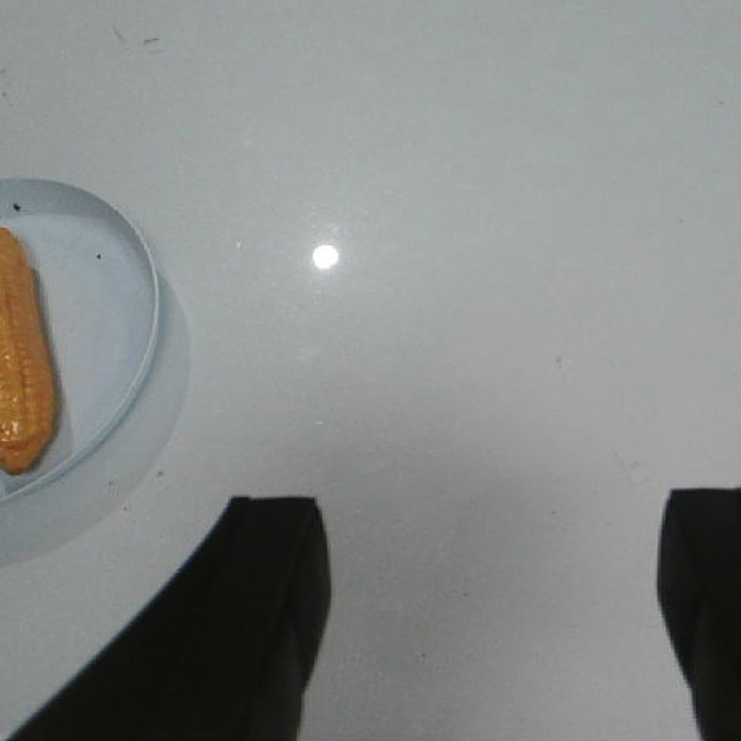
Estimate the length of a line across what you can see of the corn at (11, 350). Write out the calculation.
Physical size ≈ 12.4 cm
Edge pixels: (11, 234), (11, 472)
Apparent size = 472 - 234 = 238 px
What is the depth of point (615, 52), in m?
0.475
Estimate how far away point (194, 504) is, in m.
0.374
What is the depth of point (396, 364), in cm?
39.8
